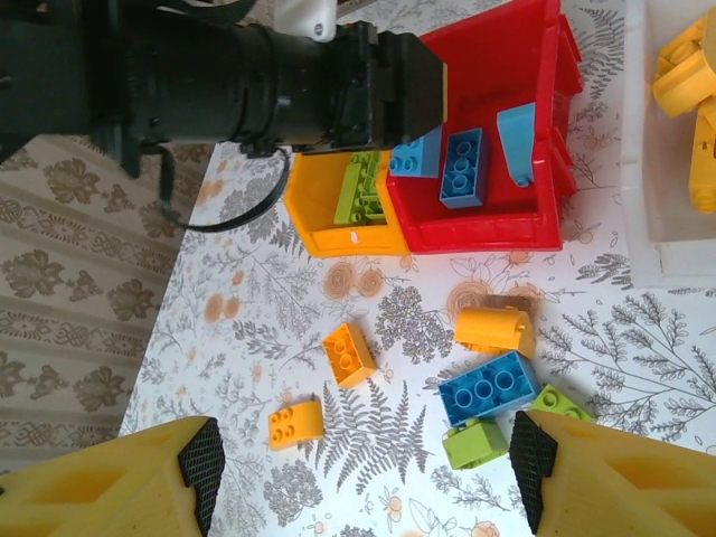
For 'the gripper does not have the lime green brick at pixel (471,446) on its ___ side' to be accurate in the camera view, which word goes in the blank, right or left?
A: left B: right

A

If something struck the white bin at pixel (657,224) on its left as seen in the photo, would the white bin at pixel (657,224) move toward the edge or the middle of the frame?
A: the edge B: the middle

A

